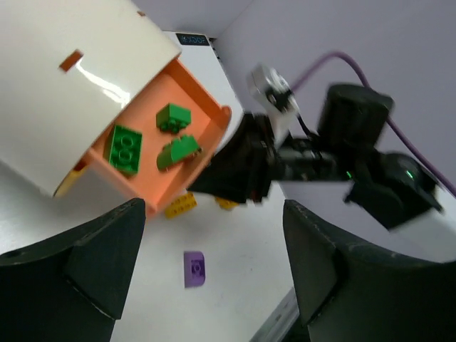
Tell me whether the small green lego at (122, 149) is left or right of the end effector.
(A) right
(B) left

B

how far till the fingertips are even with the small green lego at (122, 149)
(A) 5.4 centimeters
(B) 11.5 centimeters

B

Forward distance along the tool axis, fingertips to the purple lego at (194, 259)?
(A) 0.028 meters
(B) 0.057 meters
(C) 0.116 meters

C

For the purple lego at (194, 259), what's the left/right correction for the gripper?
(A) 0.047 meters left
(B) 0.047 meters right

A

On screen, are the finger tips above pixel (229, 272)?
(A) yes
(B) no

A

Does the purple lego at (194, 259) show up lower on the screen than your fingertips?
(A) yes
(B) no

A

